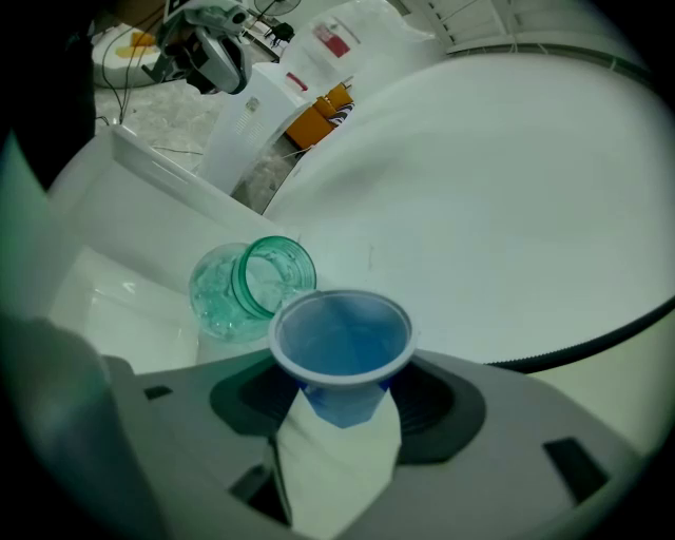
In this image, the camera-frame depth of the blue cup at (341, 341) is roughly 0.104 m.
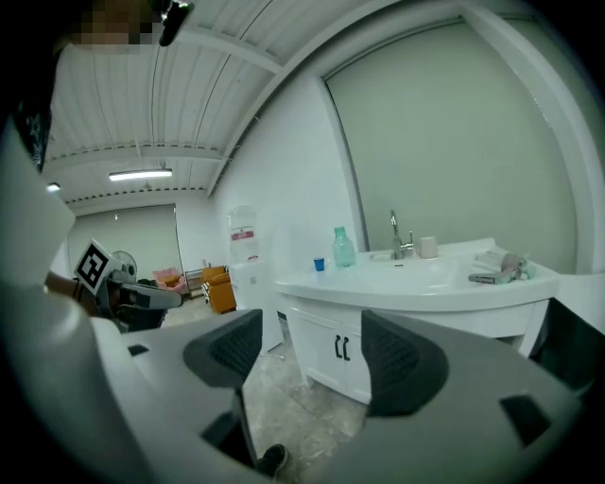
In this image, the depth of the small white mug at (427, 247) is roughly 0.554 m.
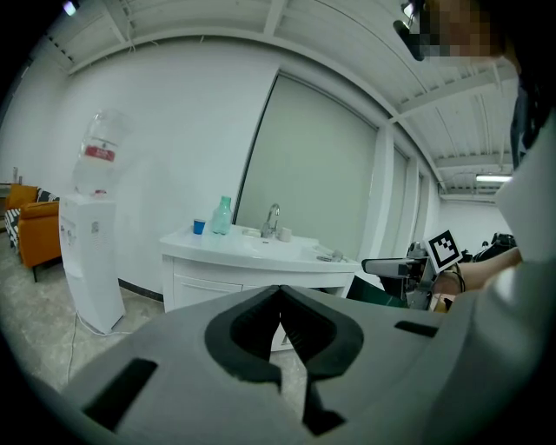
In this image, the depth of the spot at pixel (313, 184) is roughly 1.239 m.
